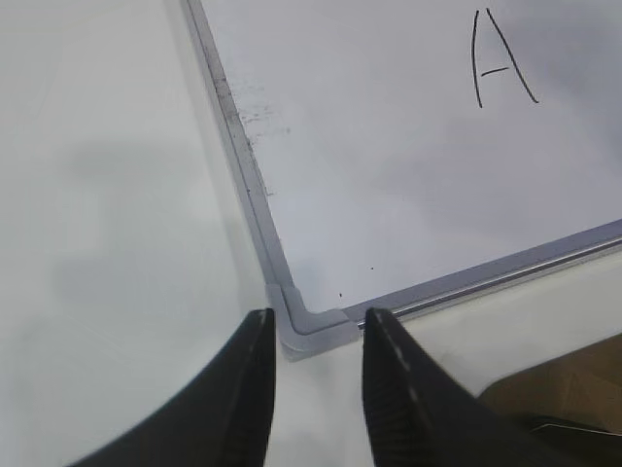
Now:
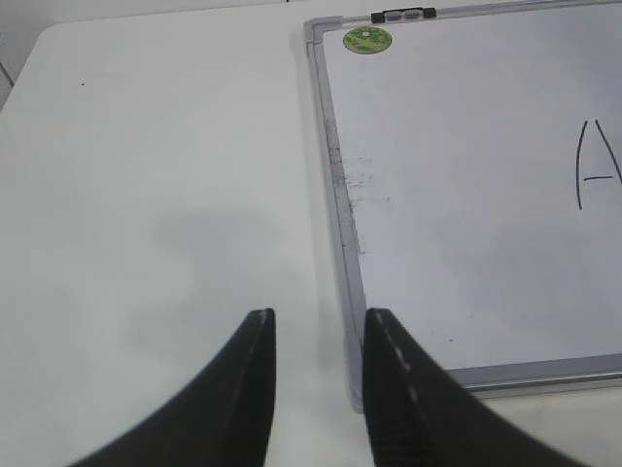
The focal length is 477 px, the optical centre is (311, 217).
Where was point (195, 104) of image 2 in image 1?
[45, 49]
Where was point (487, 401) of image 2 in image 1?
[414, 320]
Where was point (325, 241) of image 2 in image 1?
[227, 188]
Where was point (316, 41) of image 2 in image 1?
out of view
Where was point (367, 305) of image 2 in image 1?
[285, 250]
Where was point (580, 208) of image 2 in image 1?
[481, 106]
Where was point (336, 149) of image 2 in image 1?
[222, 80]
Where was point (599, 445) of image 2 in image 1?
[522, 340]
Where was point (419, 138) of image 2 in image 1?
[311, 54]
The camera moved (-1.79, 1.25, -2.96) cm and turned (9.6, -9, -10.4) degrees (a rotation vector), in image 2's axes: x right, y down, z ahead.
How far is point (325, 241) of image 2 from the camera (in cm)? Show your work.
Same point in image 1: (227, 188)
Lens distortion: small
Corrected for the turn = (227, 188) rotated by (-9.6, 9, 10.4) degrees = (302, 260)
Shift in x = 302 - 325 = -23 px
Pixels from centre = 302 - 311 = -9 px
Depth = (focal length × move right - pixels from centre × move ahead) / shift = (477 × (-1.79) - (-9) × (-2.96)) / (-23) = (-853.83 - 26.64) / (-23) = -880.47 / (-23) = 38.3 cm
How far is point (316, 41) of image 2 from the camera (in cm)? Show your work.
Same point in image 1: out of view, so can't triangulate
Depth ≈ 54.8 cm
